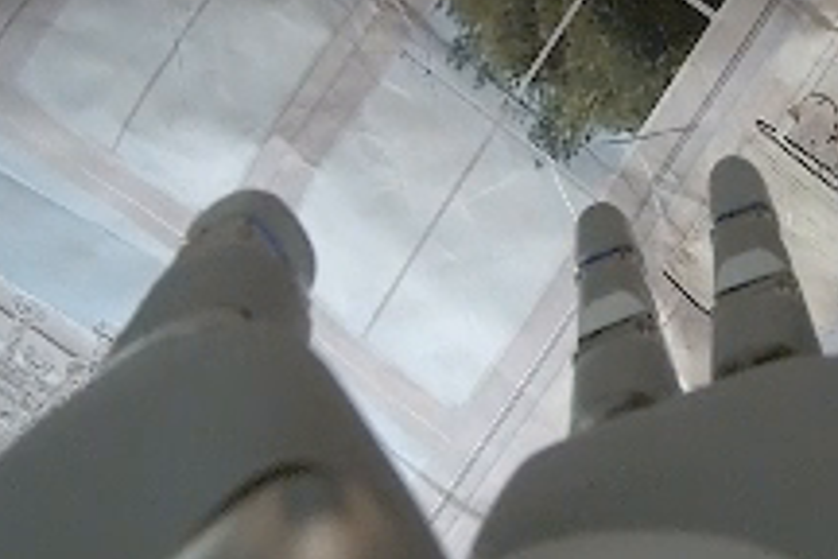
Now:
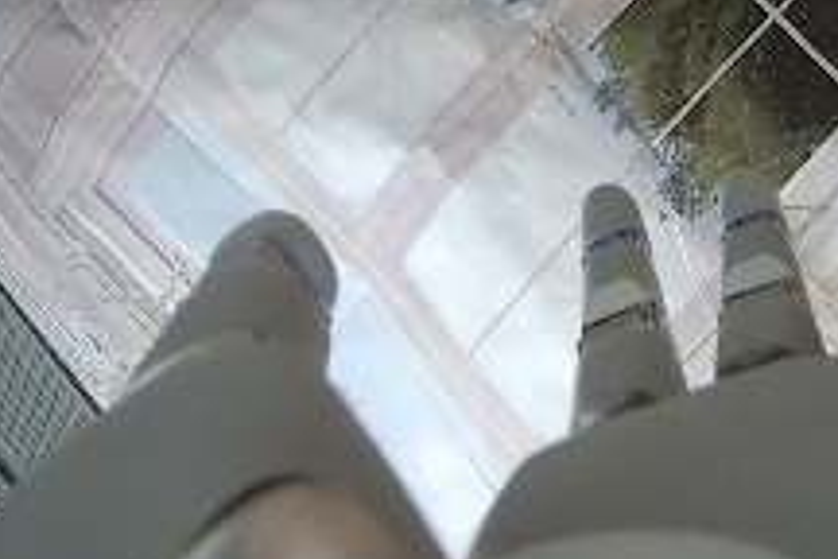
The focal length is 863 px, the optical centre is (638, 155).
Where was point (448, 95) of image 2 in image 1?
[293, 79]
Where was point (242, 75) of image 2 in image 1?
[54, 95]
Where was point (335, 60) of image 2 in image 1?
[160, 62]
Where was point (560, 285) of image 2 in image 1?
[446, 251]
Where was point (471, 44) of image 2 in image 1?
[308, 22]
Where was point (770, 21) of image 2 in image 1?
out of view
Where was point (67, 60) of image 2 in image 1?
out of view
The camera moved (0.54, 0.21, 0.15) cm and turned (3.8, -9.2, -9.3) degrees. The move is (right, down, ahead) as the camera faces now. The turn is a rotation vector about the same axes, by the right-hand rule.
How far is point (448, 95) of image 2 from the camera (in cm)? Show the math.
In image 1: (293, 79)
Lens distortion: small
Corrected for the turn = (293, 79) rotated by (-3.8, 9.2, 9.3) degrees = (457, 98)
Shift in x = 457 - 448 = 9 px, too small to triangulate
Depth by eye ≈ 56.3 cm
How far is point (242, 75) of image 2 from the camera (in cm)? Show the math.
In image 1: (54, 95)
Lens distortion: small
Corrected for the turn = (54, 95) rotated by (-3.8, 9.2, 9.3) degrees = (250, 80)
Shift in x = 250 - 242 = 8 px, too small to triangulate
Depth by eye ≈ 60.1 cm
